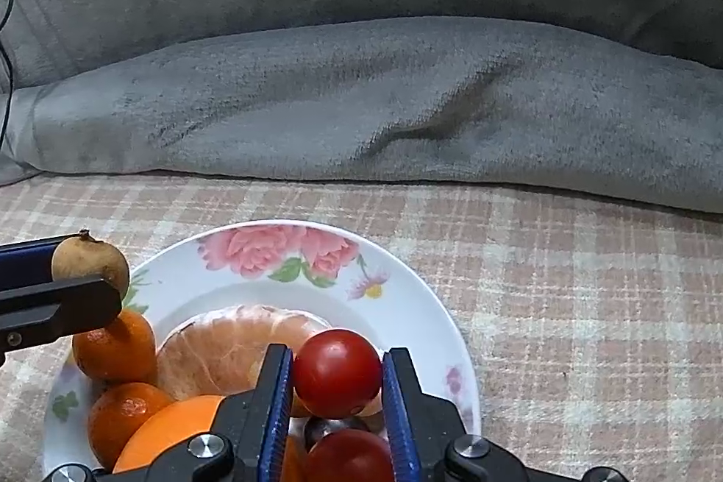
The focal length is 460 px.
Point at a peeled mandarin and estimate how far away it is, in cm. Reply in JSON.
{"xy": [232, 344], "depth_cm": 17.6}
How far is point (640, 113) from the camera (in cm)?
17.9
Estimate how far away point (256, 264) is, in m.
0.203
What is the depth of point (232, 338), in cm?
17.6
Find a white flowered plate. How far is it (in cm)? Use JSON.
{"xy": [423, 310], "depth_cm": 16.4}
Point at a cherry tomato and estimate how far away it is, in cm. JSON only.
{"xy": [337, 374], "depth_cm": 11.3}
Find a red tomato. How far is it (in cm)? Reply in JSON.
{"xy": [350, 476], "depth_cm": 12.0}
